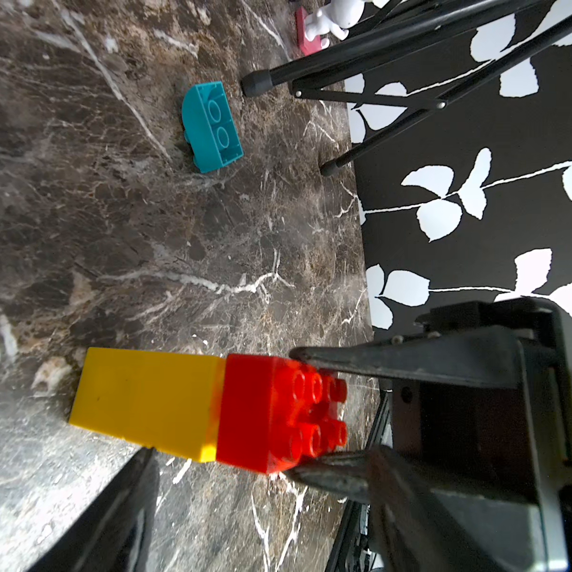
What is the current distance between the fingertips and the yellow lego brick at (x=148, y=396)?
0.050 m
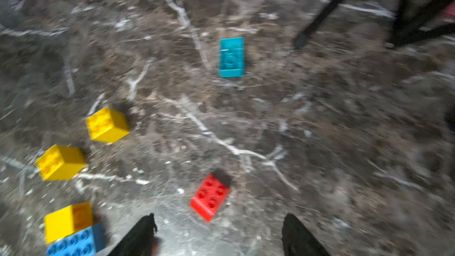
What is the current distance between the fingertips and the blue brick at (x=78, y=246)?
0.246 m
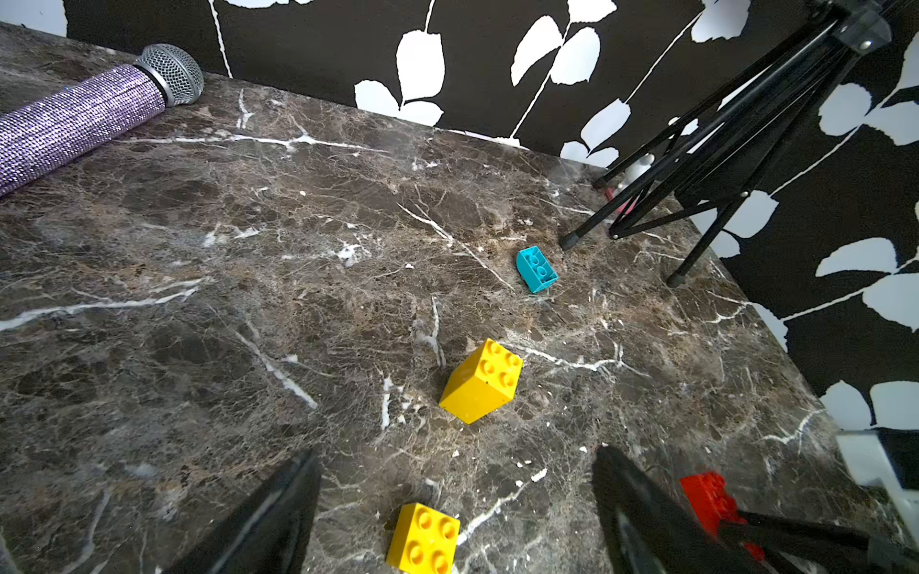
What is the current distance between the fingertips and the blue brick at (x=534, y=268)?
0.318 m
